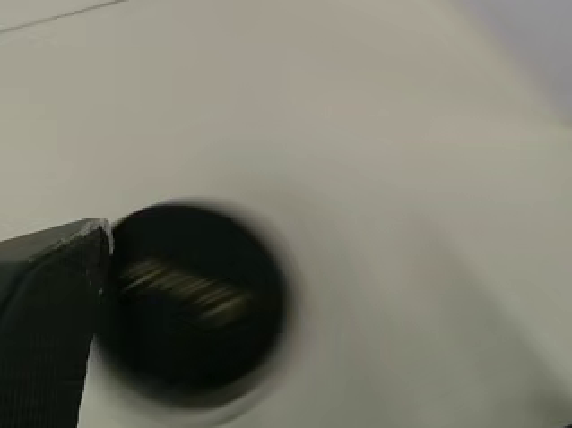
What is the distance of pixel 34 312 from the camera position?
7.4 centimetres

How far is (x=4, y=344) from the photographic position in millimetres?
67

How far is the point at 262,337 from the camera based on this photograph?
15.5cm

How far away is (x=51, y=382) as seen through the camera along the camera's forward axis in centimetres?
7.8

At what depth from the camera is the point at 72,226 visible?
9.7 cm

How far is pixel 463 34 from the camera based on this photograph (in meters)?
0.286

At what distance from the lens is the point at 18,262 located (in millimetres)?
75

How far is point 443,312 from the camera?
0.199 m
